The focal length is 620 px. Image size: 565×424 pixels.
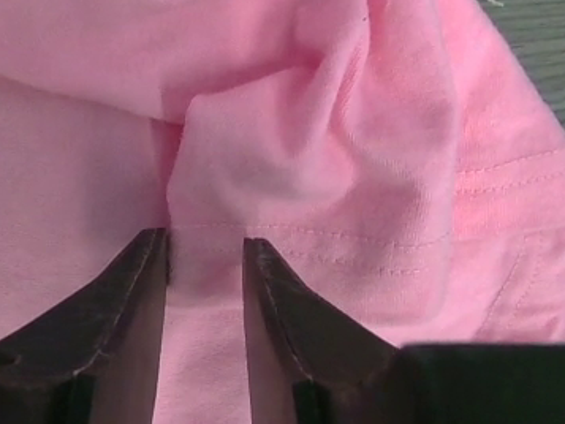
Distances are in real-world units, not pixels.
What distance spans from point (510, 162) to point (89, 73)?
0.388ft

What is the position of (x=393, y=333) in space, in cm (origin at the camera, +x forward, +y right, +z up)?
(16.5, 2.8, -3.1)

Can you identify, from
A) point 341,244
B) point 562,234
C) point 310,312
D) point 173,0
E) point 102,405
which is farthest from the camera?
point 562,234

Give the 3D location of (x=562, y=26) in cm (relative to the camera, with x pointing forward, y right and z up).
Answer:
(18.8, 8.2, 5.5)

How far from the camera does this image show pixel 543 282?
20.7 centimetres

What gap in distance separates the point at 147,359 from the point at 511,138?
0.395 feet

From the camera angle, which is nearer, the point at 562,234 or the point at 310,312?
the point at 310,312

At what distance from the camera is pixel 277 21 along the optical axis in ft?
0.431

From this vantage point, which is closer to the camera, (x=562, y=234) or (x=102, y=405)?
(x=102, y=405)

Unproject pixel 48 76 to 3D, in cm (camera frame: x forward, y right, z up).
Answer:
(11.8, -4.7, 2.7)

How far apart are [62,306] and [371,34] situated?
0.086m

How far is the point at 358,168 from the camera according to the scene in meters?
0.138

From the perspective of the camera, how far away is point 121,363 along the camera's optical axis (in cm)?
7.6

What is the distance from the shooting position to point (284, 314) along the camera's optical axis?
3.75 inches

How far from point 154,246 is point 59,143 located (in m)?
0.030

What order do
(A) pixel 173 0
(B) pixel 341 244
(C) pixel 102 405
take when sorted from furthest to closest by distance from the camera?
(B) pixel 341 244 → (A) pixel 173 0 → (C) pixel 102 405

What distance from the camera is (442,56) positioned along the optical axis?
0.141 metres

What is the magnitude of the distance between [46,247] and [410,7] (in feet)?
0.321

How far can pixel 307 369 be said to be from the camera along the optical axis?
0.071 m

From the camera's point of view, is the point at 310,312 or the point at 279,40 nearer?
the point at 310,312

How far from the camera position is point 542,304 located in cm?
20.9

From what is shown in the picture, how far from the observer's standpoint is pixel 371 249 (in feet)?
0.472

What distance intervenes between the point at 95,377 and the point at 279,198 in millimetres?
75
